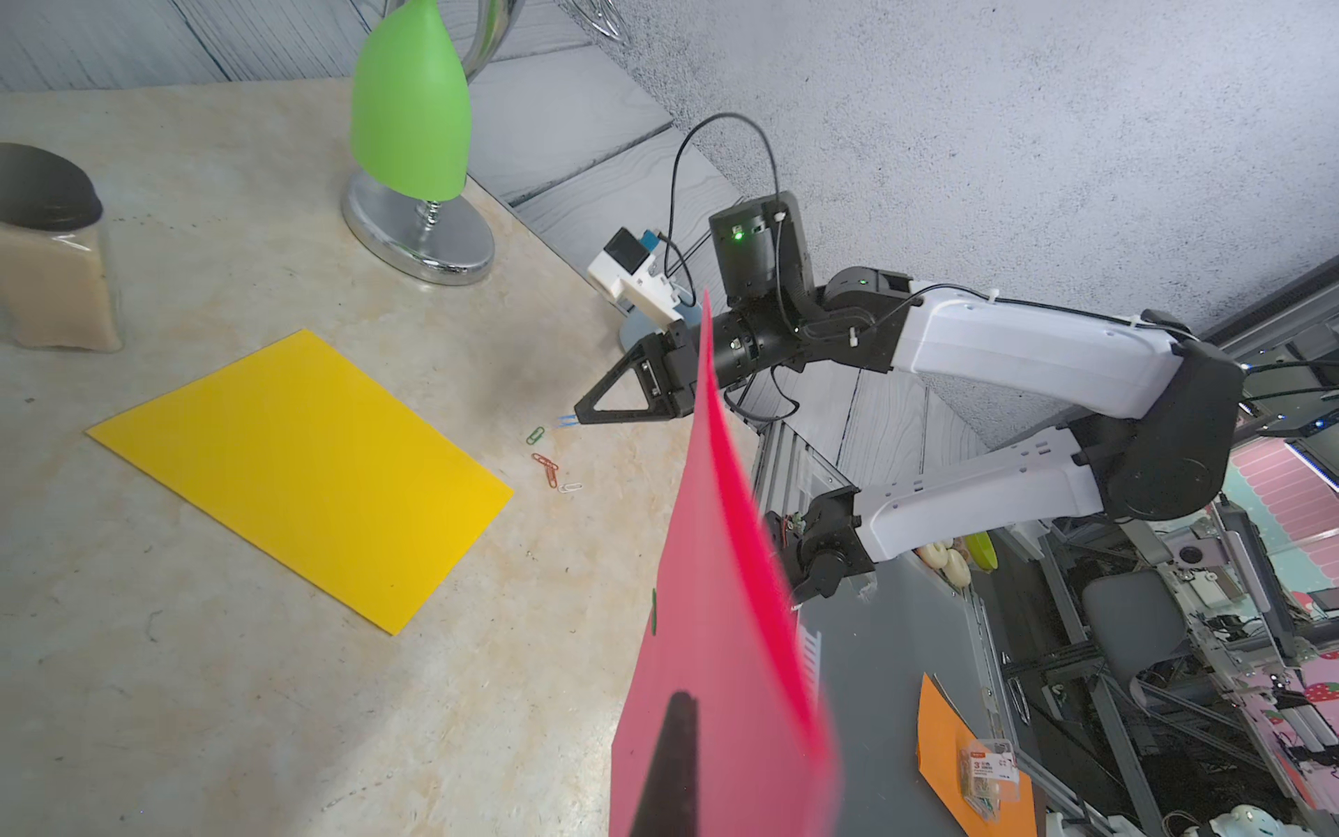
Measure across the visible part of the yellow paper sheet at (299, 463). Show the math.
Real size ≈ 14.6 cm
Opposite edges: (248, 540), (361, 371)
Size in pixels = √((361 - 248)² + (540 - 371)²) = 203 px
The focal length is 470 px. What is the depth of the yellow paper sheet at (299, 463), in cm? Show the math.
Depth = focal length · real size / size in pixels = 470 · 14.6 / 203 = 33.8 cm
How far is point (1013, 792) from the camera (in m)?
0.588
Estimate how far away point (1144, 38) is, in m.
0.465
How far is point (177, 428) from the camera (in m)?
0.302
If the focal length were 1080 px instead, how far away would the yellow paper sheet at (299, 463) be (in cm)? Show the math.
Depth = focal length · real size / size in pixels = 1080 · 14.6 / 203 = 77.7 cm
